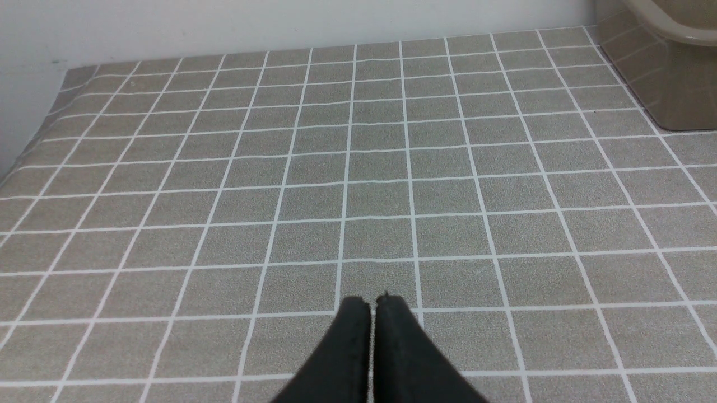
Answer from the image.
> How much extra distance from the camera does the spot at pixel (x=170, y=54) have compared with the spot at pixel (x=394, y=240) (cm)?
The difference in camera distance, the spot at pixel (x=170, y=54) minus the spot at pixel (x=394, y=240), is 24.6 cm.
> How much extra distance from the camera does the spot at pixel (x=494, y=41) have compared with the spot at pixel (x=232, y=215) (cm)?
The difference in camera distance, the spot at pixel (x=494, y=41) minus the spot at pixel (x=232, y=215), is 17.4 cm.
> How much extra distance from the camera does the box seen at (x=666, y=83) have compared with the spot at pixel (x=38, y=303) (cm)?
The difference in camera distance, the box seen at (x=666, y=83) minus the spot at pixel (x=38, y=303), is 4.9 cm.
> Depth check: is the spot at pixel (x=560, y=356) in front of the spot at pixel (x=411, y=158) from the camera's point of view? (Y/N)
Y
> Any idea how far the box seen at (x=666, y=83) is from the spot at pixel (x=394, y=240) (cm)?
The spot at pixel (x=394, y=240) lies at a distance from the box seen at (x=666, y=83) of about 22.4 cm.
